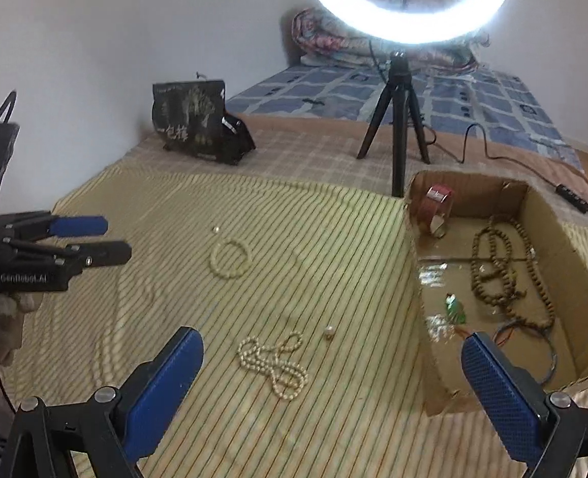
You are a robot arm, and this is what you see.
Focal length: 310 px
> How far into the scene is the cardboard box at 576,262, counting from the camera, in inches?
8.4 in
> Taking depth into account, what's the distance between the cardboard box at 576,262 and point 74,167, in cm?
82.6 cm
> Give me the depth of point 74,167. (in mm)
531 mm
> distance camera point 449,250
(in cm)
31.7 cm
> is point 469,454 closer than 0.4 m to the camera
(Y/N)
Y
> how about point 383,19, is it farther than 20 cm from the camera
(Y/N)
Y
